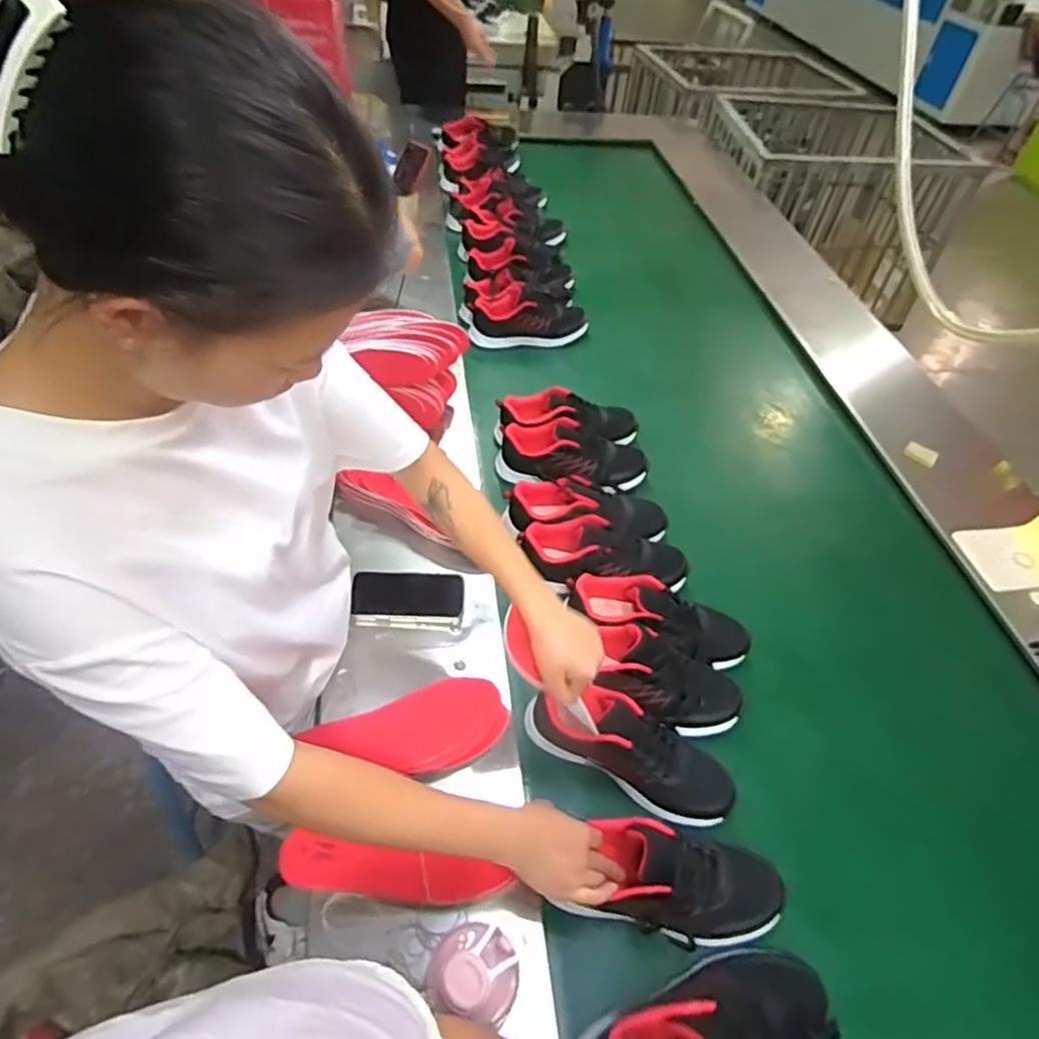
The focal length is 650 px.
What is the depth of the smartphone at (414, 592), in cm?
95.0
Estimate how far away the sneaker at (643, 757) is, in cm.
77.6
